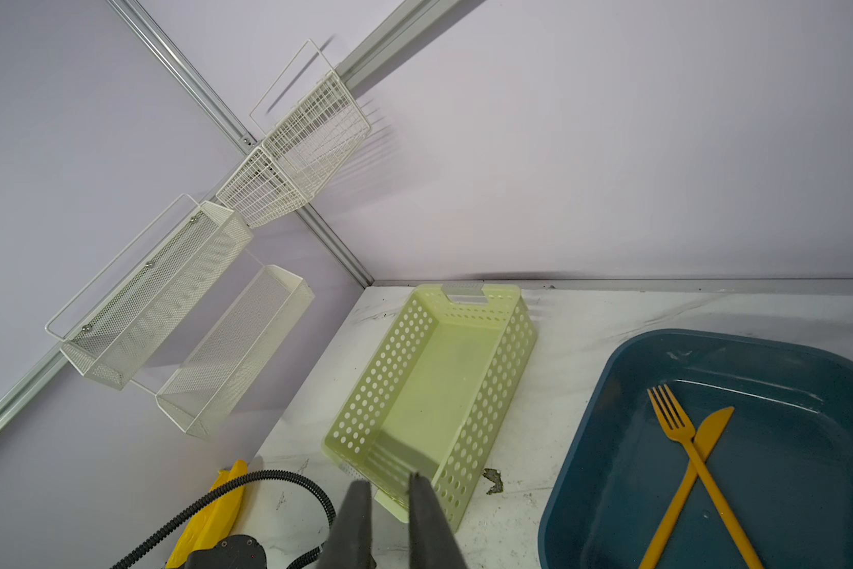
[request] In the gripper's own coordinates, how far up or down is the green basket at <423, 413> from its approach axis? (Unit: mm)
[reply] down: 294
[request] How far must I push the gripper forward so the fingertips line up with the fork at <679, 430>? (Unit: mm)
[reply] 166
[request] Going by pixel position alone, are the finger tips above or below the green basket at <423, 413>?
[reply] Below.
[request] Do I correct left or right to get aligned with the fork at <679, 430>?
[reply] right
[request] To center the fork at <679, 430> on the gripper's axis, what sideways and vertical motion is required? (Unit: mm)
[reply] right: 273, then down: 156
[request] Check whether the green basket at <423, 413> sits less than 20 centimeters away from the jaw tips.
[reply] Nope.
